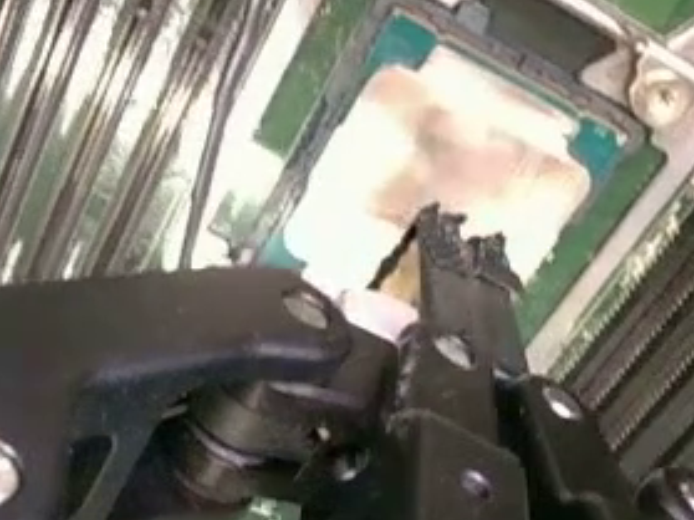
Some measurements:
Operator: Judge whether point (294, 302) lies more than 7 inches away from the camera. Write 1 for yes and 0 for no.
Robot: 0
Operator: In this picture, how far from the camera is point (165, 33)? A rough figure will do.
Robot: Roughly 16 centimeters.
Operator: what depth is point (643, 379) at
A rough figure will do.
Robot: Roughly 20 centimeters.
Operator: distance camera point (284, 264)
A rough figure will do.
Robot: Roughly 18 centimeters.
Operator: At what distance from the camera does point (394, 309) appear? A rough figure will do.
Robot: Roughly 14 centimeters.
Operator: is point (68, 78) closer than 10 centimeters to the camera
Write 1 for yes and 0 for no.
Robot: 0
